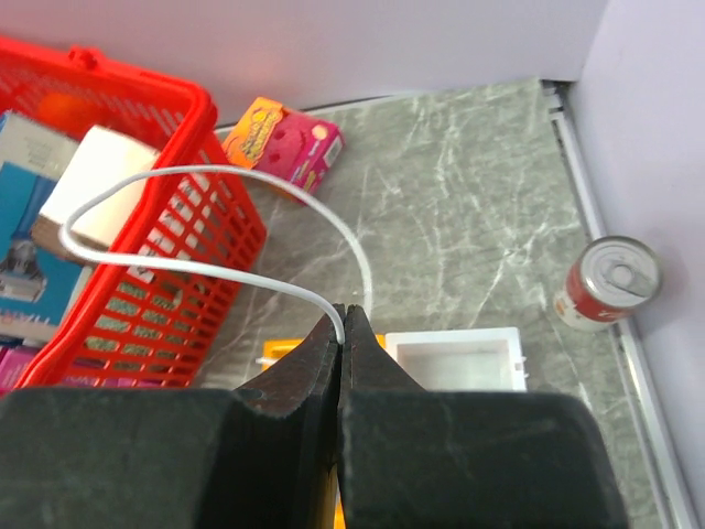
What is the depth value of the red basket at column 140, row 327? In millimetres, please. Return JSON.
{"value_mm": 382}
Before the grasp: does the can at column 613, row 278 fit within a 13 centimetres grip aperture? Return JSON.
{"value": true}
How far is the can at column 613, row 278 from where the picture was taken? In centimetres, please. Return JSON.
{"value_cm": 37.1}
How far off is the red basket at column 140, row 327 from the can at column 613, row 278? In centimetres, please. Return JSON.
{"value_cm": 41.6}
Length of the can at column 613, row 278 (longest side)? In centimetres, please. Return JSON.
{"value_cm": 11.0}
